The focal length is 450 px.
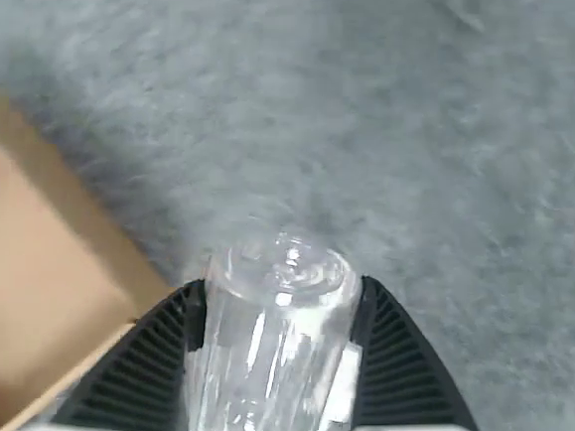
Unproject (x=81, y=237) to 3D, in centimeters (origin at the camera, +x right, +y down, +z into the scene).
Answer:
(-10.5, 1.1, 22.9)

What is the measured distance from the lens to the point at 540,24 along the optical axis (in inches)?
9.17

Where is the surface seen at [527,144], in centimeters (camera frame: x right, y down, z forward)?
(12.6, -3.7, 23.7)

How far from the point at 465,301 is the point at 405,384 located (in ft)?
0.559

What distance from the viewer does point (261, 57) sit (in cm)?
25.2

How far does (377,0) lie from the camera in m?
0.243

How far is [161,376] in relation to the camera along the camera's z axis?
0.312ft

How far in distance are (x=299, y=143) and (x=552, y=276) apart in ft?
0.504

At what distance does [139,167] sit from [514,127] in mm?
209

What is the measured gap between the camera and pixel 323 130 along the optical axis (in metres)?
0.250

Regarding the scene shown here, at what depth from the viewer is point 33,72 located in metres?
0.271

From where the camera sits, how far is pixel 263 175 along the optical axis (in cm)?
25.6

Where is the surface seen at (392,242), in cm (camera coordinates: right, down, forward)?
(5.9, 1.5, 24.9)

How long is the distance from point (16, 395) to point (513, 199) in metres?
0.318

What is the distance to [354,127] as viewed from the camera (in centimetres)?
24.8

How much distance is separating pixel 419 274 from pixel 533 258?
60mm

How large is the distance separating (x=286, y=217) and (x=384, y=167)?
62 millimetres

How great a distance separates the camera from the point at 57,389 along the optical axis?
21.6 centimetres
